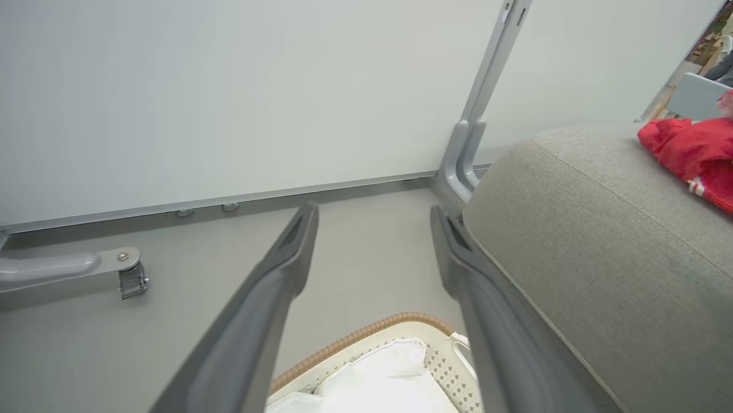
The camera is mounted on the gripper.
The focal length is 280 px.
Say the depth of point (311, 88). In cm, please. 51.0 cm
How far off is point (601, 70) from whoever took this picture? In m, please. 0.826 m
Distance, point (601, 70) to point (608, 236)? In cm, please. 75.9 cm
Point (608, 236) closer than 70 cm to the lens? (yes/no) yes
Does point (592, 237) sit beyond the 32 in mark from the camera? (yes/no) no
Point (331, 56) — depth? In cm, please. 48.9 cm
